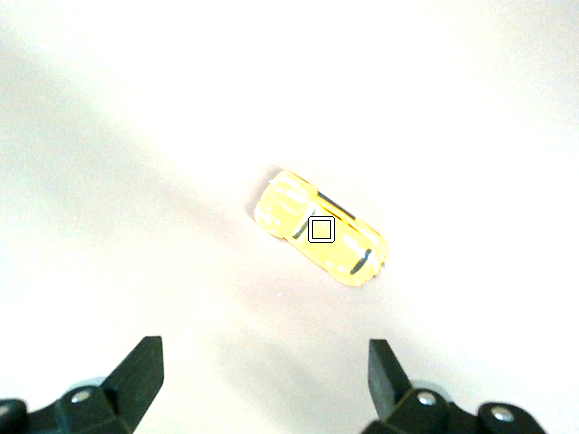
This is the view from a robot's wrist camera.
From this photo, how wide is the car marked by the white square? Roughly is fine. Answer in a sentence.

The car marked by the white square measures 5 cm across.

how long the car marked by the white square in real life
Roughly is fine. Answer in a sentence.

The true length of the car marked by the white square, not its pixel size, is 10 cm.

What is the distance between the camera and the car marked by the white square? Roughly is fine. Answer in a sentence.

The scene depth at the car marked by the white square is 25 cm.

